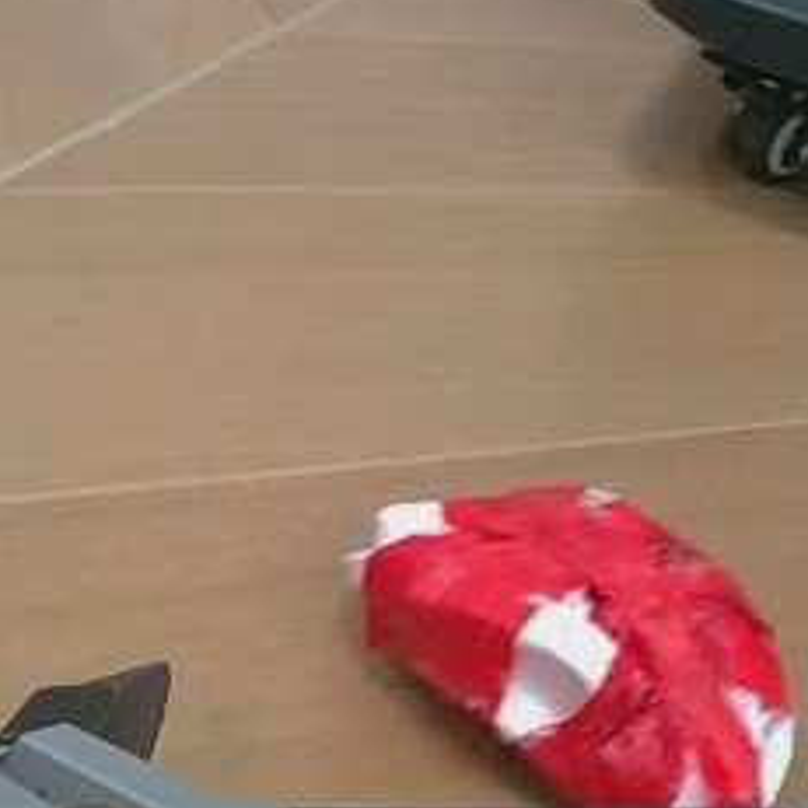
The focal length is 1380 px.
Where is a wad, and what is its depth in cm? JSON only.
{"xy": [578, 641], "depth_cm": 24.0}
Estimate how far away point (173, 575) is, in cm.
28.6
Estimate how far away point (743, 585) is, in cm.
32.5
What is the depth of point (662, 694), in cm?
24.5
